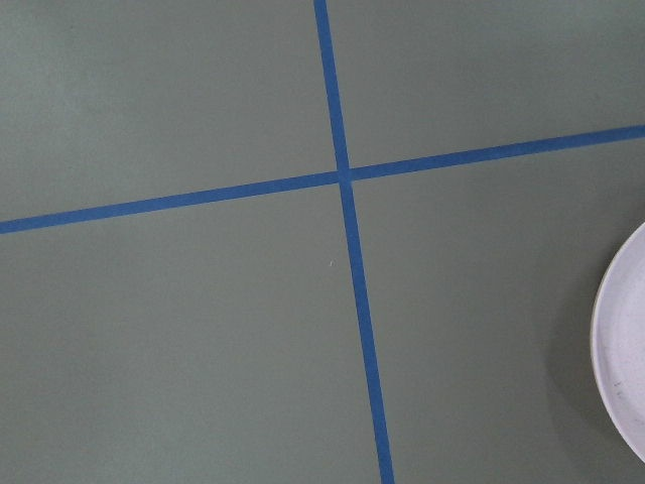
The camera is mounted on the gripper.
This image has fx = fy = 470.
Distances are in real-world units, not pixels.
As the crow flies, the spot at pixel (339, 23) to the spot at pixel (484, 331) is 0.269 metres.
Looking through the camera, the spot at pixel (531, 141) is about 0.367 metres away.
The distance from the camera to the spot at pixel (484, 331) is 0.361 metres.
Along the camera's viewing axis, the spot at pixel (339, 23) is 0.378 metres out.
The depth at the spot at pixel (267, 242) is 0.372 metres.
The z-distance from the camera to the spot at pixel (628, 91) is 0.365 metres.
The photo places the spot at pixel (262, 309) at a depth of 0.369 metres.
